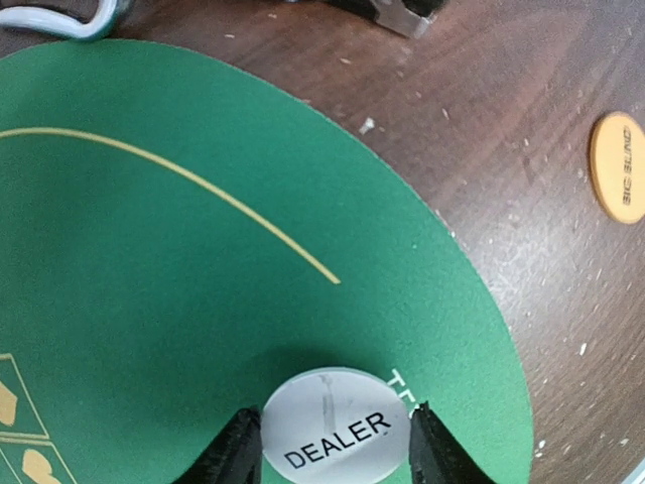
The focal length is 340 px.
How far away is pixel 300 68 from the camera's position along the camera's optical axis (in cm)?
9.8

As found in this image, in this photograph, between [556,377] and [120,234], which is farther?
[556,377]

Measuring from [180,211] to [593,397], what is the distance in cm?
19.8

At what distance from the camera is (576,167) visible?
109mm

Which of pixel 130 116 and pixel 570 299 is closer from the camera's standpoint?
pixel 130 116

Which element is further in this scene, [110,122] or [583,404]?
[583,404]

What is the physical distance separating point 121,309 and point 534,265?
5.85 inches

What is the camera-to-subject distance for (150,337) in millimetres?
101

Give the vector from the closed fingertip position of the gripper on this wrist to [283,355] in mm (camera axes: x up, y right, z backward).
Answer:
(19, -17, -12)

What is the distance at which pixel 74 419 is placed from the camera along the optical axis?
10.2 centimetres

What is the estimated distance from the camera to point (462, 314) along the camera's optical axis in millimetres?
109

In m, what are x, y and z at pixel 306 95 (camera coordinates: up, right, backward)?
(0.049, -0.008, -0.099)

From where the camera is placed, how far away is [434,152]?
0.104 meters

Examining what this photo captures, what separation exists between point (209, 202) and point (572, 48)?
16.0 cm

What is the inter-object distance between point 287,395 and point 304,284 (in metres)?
0.034

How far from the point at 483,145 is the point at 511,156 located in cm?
1.2

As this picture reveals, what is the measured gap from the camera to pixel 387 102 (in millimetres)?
101

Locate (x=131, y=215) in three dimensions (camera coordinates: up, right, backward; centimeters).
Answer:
(1.2, -6.5, -9.6)

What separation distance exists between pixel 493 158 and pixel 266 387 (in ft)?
0.361

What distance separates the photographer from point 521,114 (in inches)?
4.13

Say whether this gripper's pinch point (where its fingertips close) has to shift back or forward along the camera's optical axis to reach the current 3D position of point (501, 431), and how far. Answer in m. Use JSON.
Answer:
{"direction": "forward", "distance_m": 0.023}

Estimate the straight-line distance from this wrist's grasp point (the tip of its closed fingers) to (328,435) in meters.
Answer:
0.004

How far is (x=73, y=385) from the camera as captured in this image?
10.0 centimetres

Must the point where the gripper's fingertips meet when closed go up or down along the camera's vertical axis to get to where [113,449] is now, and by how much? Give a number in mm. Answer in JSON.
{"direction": "down", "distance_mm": 30}

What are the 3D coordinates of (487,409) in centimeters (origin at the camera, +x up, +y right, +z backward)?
(-6.2, 6.1, -11.5)
